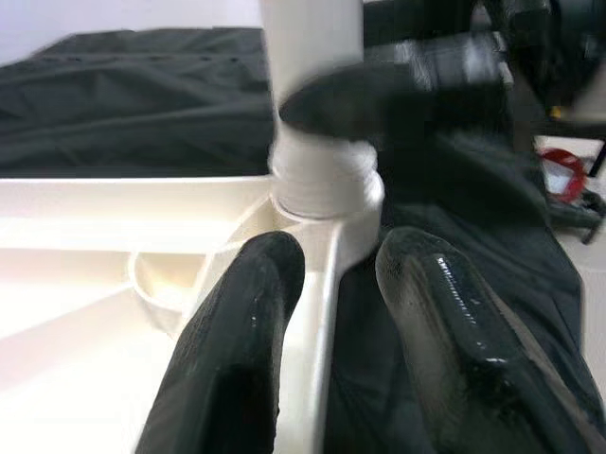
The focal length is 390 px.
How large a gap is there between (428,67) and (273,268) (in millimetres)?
78

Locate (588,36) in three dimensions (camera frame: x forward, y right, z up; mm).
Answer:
(113, 83, 56)

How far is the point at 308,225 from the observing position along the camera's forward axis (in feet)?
0.63

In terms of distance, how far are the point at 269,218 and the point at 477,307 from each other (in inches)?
6.16

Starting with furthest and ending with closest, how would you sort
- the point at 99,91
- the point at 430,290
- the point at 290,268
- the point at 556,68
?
the point at 99,91 → the point at 556,68 → the point at 290,268 → the point at 430,290

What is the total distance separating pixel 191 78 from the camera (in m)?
0.40

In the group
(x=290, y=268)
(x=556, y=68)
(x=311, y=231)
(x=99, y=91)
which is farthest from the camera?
(x=99, y=91)

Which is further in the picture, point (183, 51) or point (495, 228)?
point (183, 51)

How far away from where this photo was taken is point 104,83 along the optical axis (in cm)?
38.7

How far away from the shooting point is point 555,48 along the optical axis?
118 millimetres

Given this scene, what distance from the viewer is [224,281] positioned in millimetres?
72

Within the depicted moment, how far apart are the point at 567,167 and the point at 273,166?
108.9 centimetres

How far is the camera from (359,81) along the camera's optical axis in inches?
4.79

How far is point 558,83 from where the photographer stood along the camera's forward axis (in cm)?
12.4

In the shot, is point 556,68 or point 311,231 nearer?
point 556,68

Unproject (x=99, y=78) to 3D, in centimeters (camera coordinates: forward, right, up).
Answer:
(39.3, -21.4, 15.2)

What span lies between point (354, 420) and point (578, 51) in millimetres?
146

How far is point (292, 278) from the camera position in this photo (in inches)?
3.55

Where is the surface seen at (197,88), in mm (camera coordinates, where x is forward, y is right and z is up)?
(376, -108, 136)

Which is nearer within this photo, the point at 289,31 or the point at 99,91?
the point at 289,31

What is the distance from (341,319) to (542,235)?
0.411ft

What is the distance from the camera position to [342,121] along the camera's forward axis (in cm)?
13.2

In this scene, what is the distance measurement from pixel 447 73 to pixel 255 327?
0.09 m
